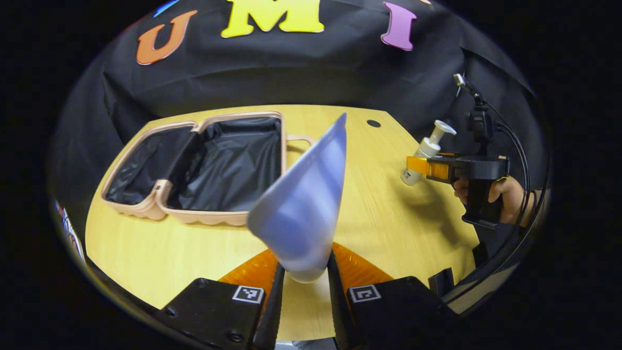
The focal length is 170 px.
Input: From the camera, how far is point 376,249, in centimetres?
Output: 25.5 centimetres
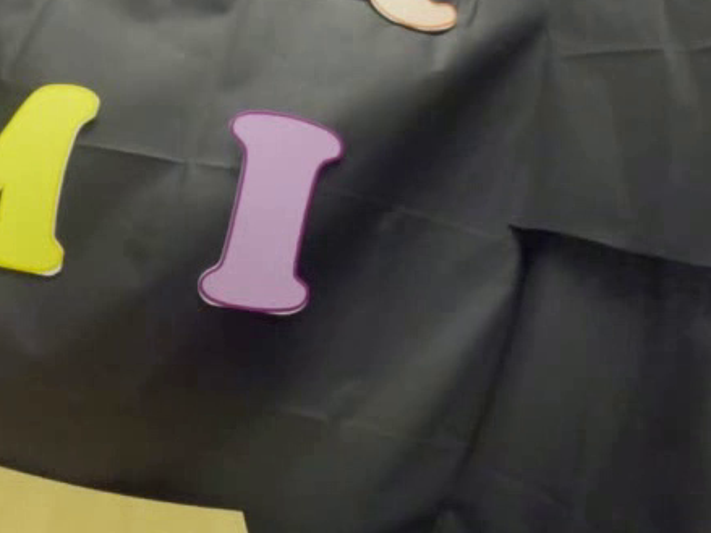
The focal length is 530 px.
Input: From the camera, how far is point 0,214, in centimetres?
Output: 66.0 centimetres
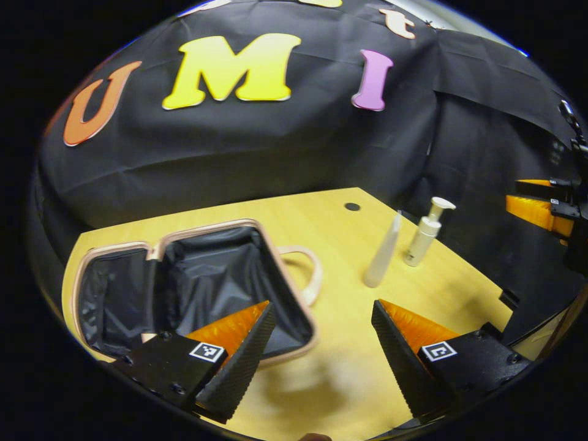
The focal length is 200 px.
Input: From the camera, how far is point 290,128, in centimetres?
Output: 46.8 centimetres
